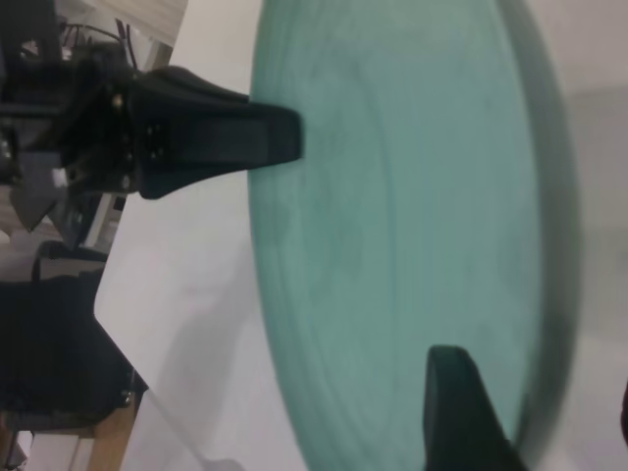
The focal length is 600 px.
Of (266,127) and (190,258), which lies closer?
(266,127)

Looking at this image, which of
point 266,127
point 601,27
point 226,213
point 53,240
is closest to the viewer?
point 266,127

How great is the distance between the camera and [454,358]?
0.117 metres

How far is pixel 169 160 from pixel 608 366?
233 mm

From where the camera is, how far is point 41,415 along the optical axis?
5.648ft

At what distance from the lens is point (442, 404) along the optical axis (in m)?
0.100

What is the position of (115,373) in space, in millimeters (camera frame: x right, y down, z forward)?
(-578, 398, 1798)

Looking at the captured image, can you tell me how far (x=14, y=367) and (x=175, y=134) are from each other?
1615mm

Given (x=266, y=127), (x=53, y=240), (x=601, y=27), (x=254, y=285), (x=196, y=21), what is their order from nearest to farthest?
(x=266, y=127) < (x=601, y=27) < (x=254, y=285) < (x=196, y=21) < (x=53, y=240)

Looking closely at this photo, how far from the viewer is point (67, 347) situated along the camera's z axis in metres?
1.723

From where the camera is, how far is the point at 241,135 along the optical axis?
0.948 ft

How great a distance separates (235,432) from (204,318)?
0.135 m

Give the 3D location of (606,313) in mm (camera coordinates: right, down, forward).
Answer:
(146, 36, 295)

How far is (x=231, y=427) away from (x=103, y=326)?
1.274 ft

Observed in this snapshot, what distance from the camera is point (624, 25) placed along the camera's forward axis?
12.83 inches

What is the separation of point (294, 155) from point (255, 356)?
274mm

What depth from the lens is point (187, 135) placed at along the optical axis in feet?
0.946

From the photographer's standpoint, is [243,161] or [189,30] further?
[189,30]

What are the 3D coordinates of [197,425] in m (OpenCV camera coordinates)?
(-0.105, 0.175, 0.568)

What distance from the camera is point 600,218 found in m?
0.310

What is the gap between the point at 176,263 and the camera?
0.701 metres

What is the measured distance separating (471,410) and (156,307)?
25.66 inches
